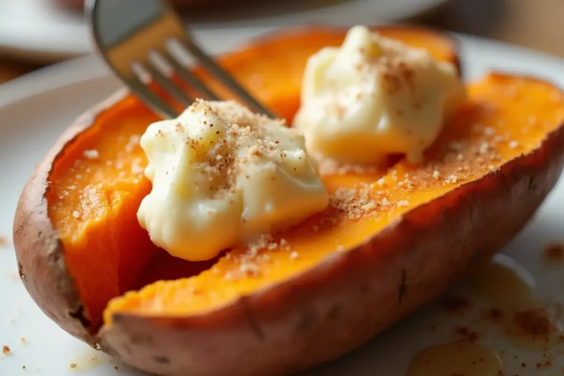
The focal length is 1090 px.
Q: Find the depth of the fork tine near 225,77. Round it. Say it as you would aloud.
A: thirty-one centimetres
Q: Could you estimate how far the butter pat near 225,180 is from the camera? Round it. Say it as you would aloud.
A: twenty-four centimetres
Q: Please determine how far apart the fork tine near 225,77 and the butter pat near 225,180 are. Round it. Say it as you would aloud.
A: seven centimetres
Q: Give me the depth of pixel 380,308. Round it. Say it as you would aloud.
A: twenty-four centimetres
Q: How much distance separates the camera from pixel 86,130? Round it. Say it as you would aloud.
A: twenty-eight centimetres
Q: If I drew a straight line from pixel 380,308 to pixel 86,130, how long would it be? Round it. Say it as you would aloud.
A: nine centimetres
